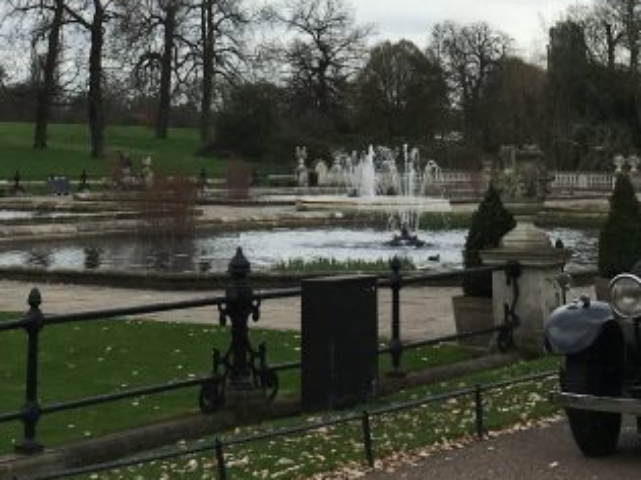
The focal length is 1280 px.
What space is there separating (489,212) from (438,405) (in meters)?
4.76

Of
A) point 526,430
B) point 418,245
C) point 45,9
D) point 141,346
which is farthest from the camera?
point 45,9

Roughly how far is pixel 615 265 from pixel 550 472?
8.61 m

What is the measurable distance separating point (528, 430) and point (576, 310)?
1385mm

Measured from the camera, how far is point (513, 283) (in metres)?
13.6

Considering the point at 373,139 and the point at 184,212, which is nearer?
the point at 184,212

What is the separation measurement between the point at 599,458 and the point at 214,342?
243 inches

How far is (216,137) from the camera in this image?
7957 centimetres

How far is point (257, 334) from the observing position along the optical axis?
14753mm

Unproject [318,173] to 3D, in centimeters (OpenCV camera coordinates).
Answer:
(-10, -337, 6498)

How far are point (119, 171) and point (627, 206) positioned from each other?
3614cm

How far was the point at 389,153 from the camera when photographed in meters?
72.7

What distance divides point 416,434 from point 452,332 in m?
5.63

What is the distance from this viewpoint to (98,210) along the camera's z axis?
3973 cm

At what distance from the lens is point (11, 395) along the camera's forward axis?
10.9 metres

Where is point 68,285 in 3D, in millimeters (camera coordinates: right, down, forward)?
(-4205, 760, 21324)

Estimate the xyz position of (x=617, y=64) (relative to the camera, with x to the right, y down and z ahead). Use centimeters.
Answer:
(1799, -1066, 7724)

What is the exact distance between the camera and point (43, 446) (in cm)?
897

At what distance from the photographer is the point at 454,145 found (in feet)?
256

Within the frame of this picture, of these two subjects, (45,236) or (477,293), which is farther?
(45,236)

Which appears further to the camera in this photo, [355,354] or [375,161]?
[375,161]

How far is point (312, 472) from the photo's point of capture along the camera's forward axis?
327 inches

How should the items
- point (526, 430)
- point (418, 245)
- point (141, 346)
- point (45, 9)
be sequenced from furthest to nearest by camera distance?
point (45, 9)
point (418, 245)
point (141, 346)
point (526, 430)
